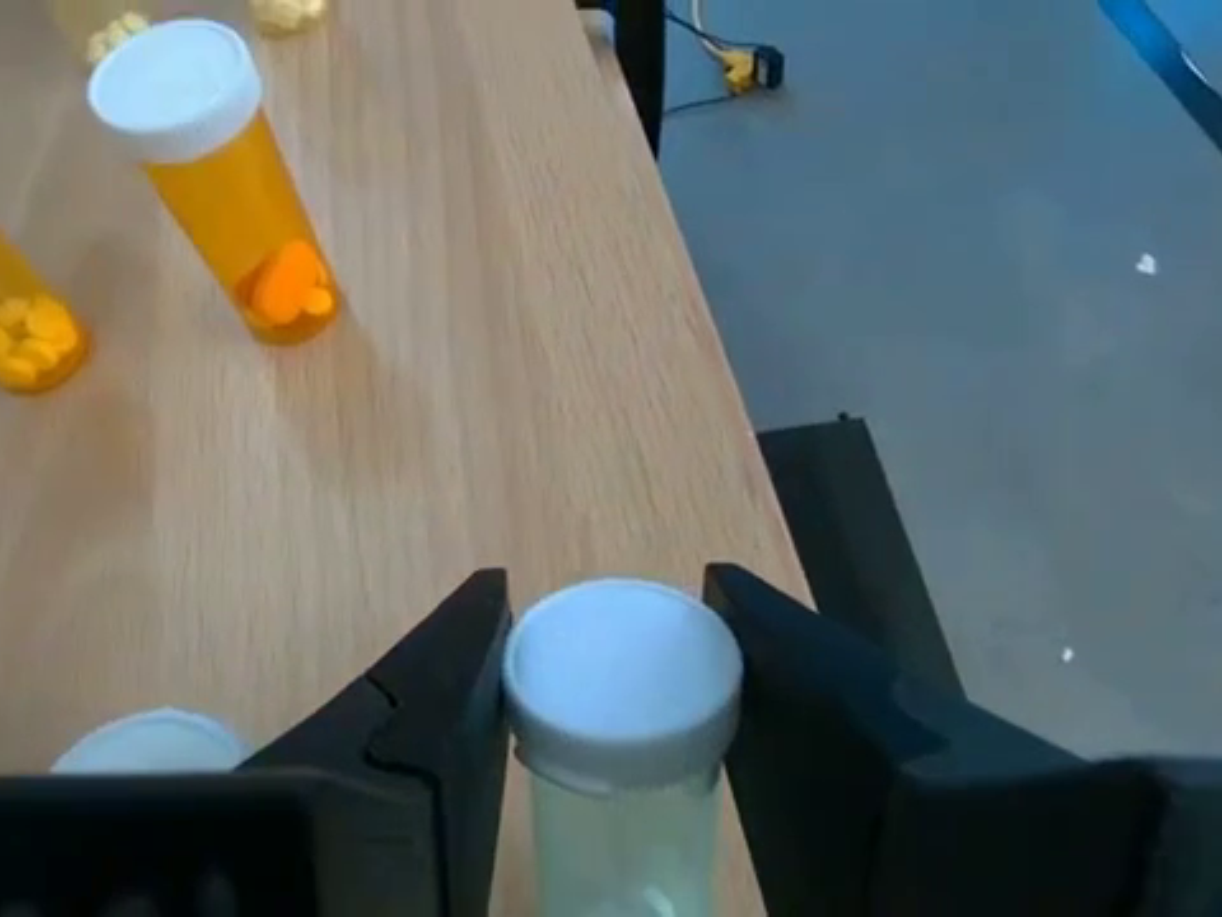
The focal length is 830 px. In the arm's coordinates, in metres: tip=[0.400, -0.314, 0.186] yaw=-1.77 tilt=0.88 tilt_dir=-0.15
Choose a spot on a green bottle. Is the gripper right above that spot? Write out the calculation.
Green bottle: at (625, 701)
Going straight down, the gripper lands at: (615, 598)
Gap right in the image ≈ -0.001 m
Gap up in the image ≈ -0.017 m
Image right, in the arm's axes = (cos(yaw), sin(yaw)) = (cos(-1.77), sin(-1.77)) = (-0.198, -0.980)
Image up, in the arm's axes = (-sin(yaw), cos(yaw)) = (0.980, -0.198)
Move = gap right * image right + gap up * image up = -0.001 * (-0.198, -0.980) + (-0.017) * (0.980, -0.198) = (-0.016, 0.004) m
Goal = tip + move = (0.400, -0.314) + (-0.016, 0.004) = (0.384, -0.310) m
Length of the move = sqrt((-0.016)^2 + 0.004^2) = 0.016 m
Lined up (within 0.02 m)? 0.016 < 0.02, so yes
